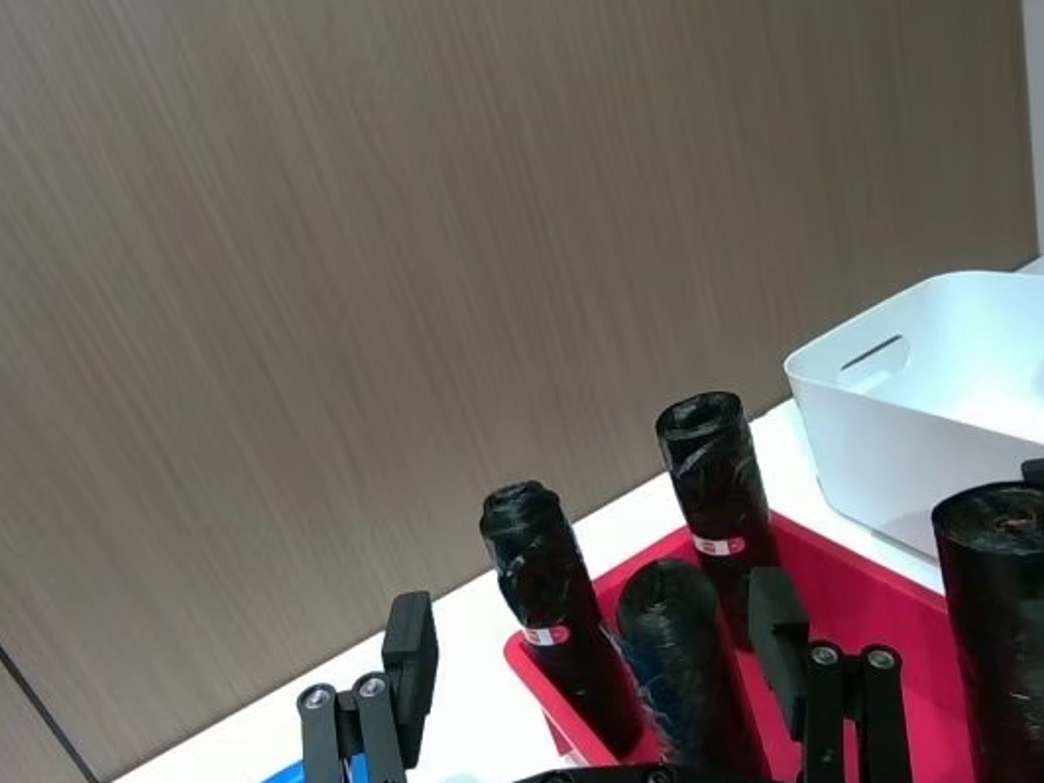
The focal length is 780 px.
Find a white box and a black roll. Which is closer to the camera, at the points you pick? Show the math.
White box: pixel (978, 372), depth ≈ 61.1 cm
Black roll: pixel (677, 652), depth ≈ 26.6 cm
Depths: 26.6 < 61.1
Answer: black roll
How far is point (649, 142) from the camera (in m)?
0.62
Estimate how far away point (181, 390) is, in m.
0.50
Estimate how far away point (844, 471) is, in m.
0.52
